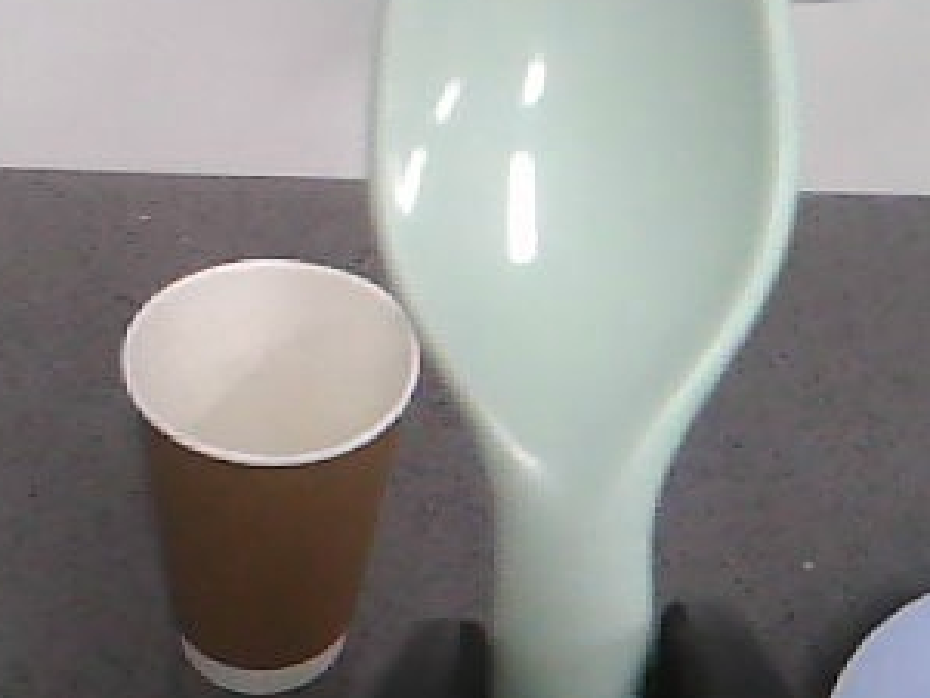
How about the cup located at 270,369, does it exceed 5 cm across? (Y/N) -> Y
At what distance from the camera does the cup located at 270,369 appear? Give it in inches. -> 20.0
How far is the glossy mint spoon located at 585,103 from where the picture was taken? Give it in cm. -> 13.3
